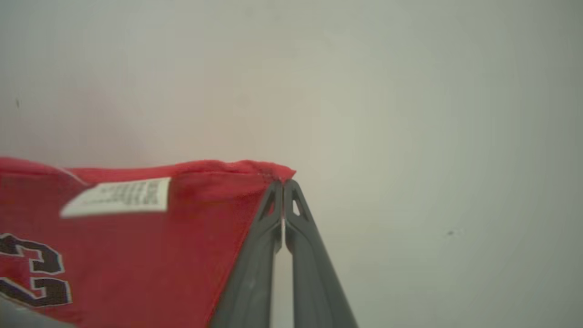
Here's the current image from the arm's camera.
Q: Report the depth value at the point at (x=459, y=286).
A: Depth: 29.0 cm.
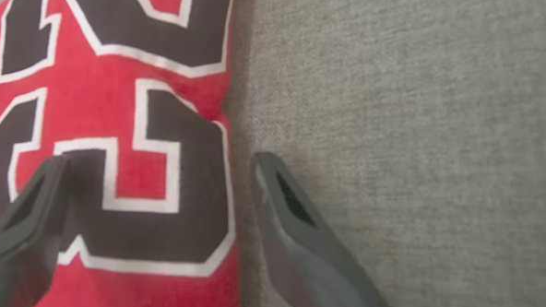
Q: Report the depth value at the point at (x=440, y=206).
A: Depth: 9.8 cm.
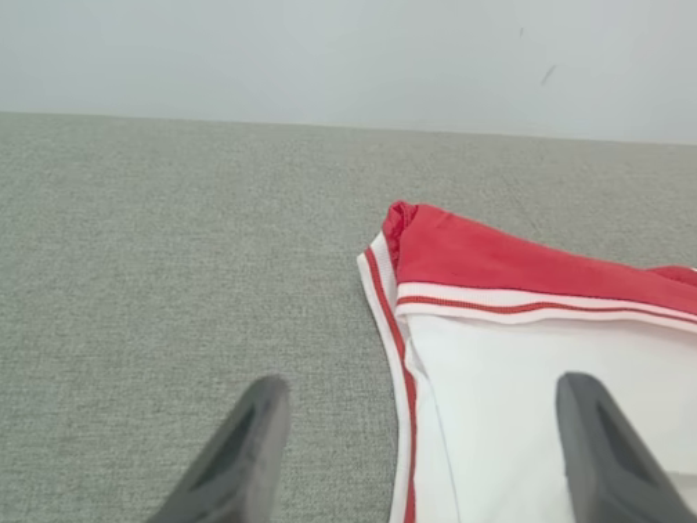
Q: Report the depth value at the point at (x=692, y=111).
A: Depth: 65.1 cm.
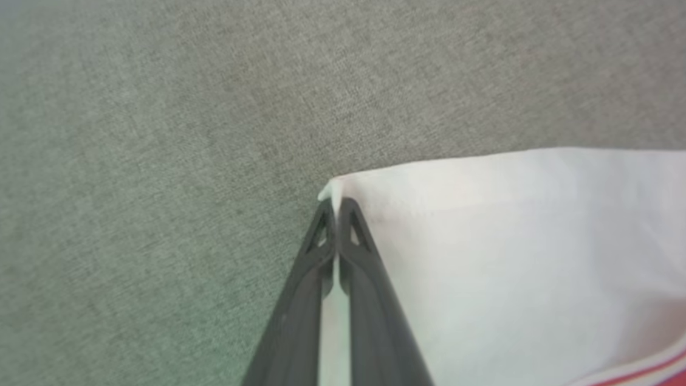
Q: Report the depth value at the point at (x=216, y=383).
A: Depth: 9.6 cm.
